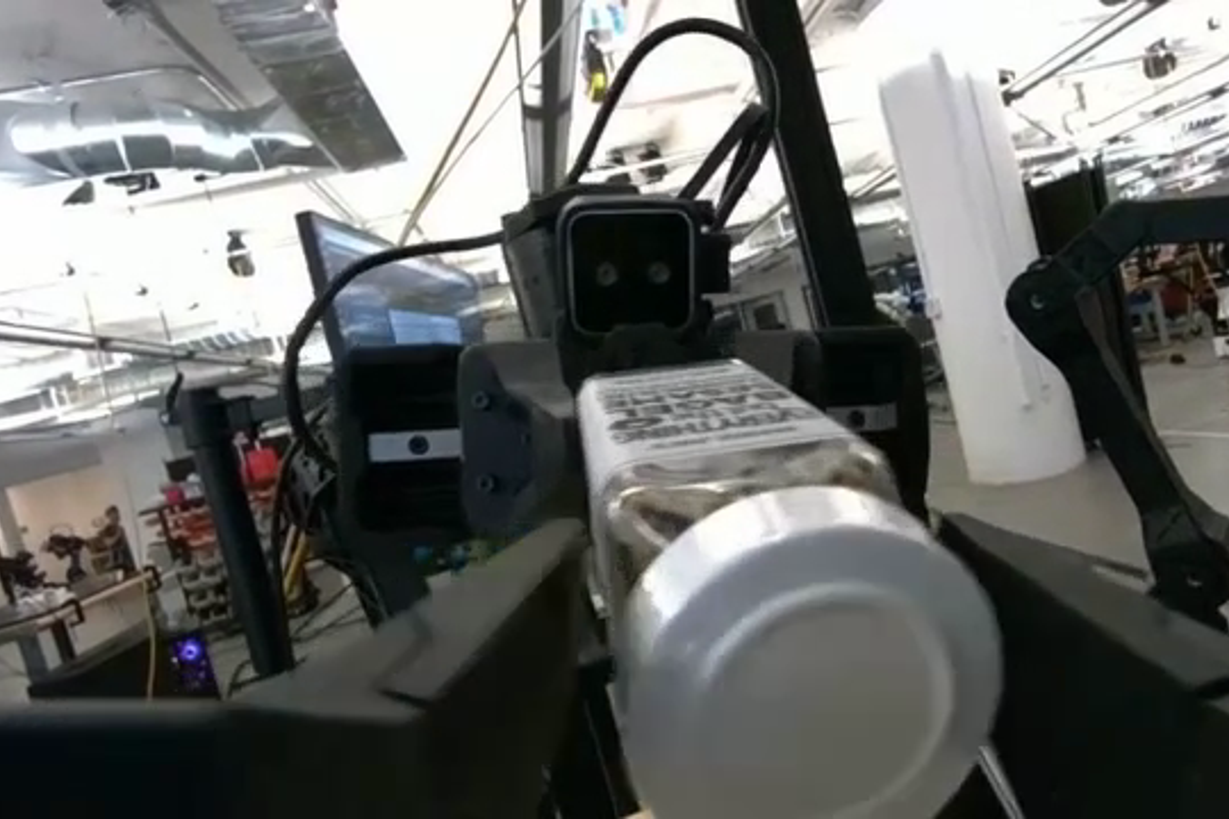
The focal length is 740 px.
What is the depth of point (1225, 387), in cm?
488.3
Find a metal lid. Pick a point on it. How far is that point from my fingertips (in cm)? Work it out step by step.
Where the fingertips would meet: at (762, 544), depth ~ 11.0 cm
Metal lid: at (811, 647), depth ~ 7.7 cm
Forward = object depth - fingertip depth = 7.7 - 11.0 = -3.3 cm
Right of the fingertips ~ 0.2 cm
Down from the fingertips ~ 0.5 cm
Distance = sqrt(forward**2 + right**2 + down**2) = sqrt((-3.3)**2 + 0.2**2 + 0.5**2) = 3.3 cm
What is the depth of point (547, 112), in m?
3.19
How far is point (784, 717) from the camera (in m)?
0.08
